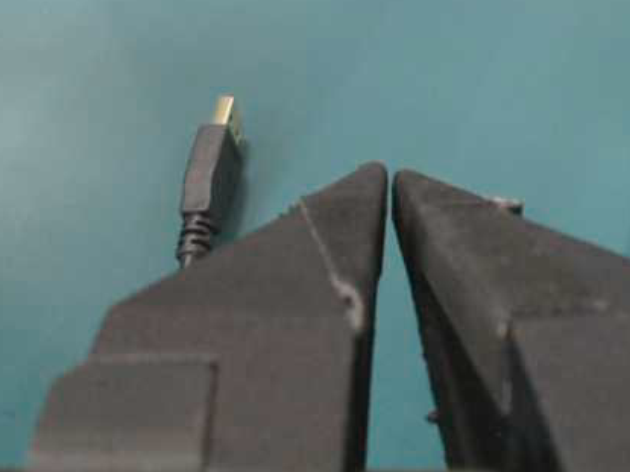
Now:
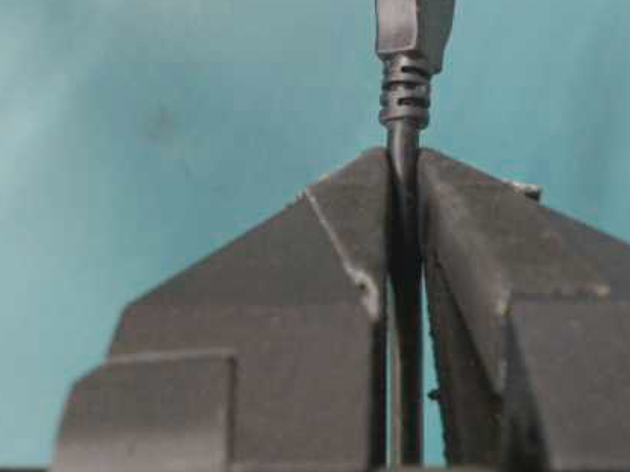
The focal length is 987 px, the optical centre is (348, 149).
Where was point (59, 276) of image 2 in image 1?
out of view
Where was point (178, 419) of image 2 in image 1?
on the gripper
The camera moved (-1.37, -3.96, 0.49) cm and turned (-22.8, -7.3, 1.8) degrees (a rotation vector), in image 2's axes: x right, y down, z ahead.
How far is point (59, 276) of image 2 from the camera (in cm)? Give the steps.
In image 1: out of view, so can't triangulate
Depth ≈ 21.6 cm
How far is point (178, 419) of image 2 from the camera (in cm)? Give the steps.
In image 1: it moves with the camera, so can't triangulate
Depth ≈ 6.5 cm
